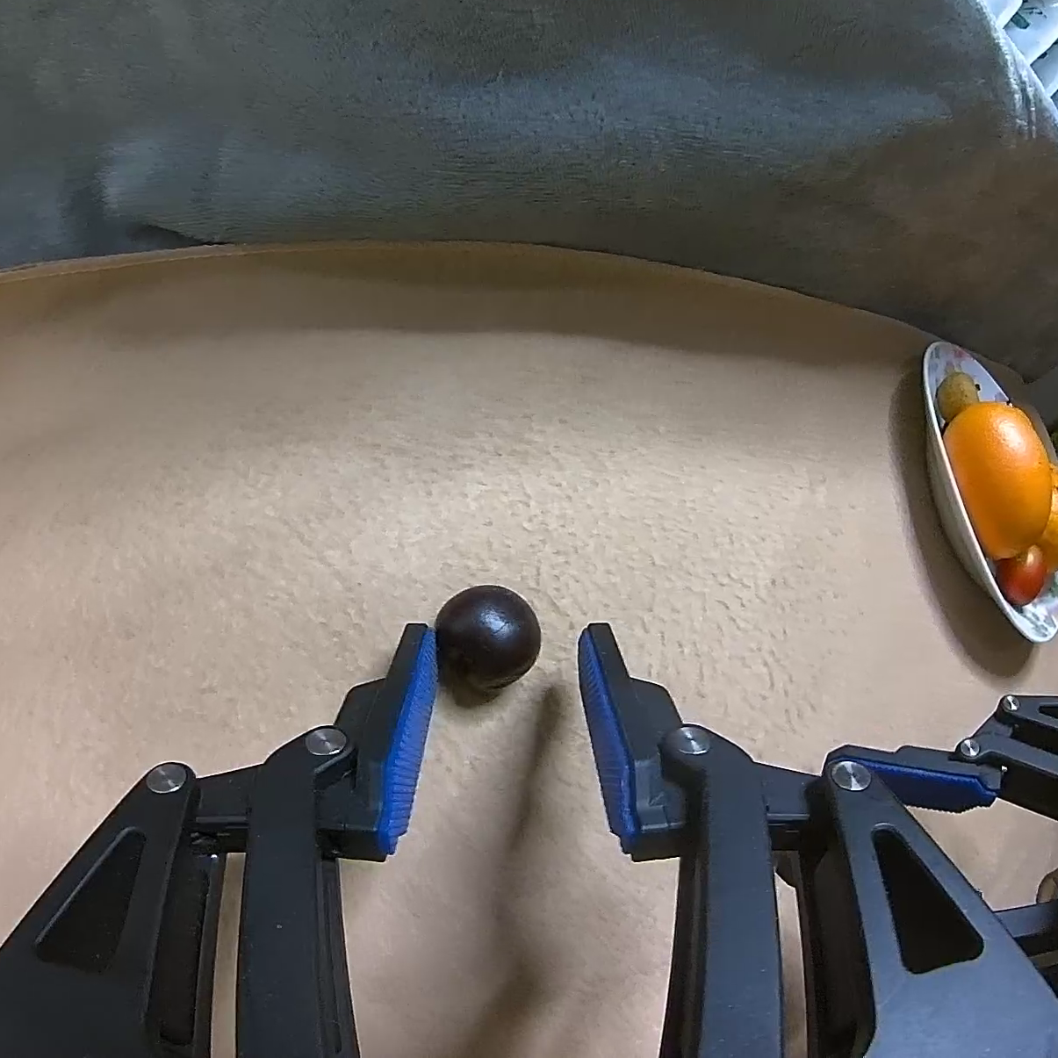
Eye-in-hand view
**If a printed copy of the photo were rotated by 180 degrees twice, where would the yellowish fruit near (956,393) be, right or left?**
right

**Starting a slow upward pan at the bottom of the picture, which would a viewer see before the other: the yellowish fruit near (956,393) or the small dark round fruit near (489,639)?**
the small dark round fruit

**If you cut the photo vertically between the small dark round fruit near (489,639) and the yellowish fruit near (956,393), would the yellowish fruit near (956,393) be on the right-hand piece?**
yes

